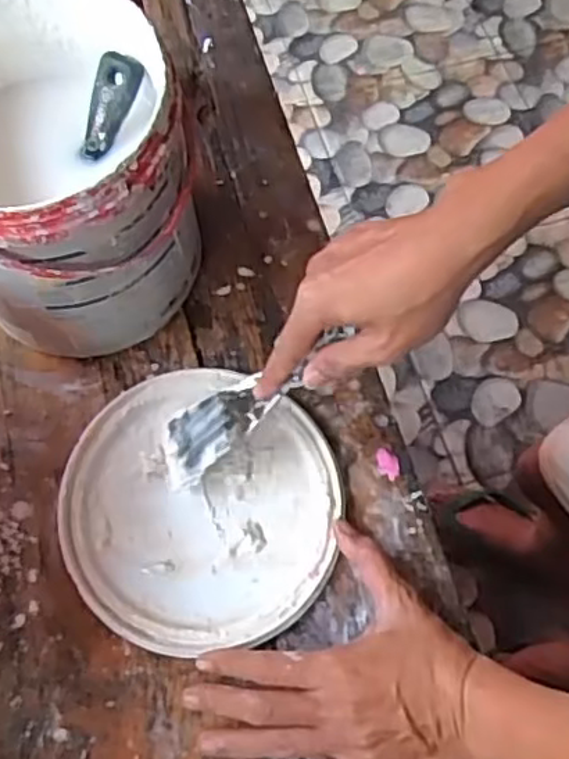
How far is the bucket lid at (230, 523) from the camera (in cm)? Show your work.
Edge pixels: (195, 369), (195, 659)
Real span ≈ 18.7 cm
Apparent span = 659 - 369 = 290 px
Focal length ≈ 810 px
Depth = focal length · real span / apparent span = 810 · 18.7 / 290 = 52.2 cm
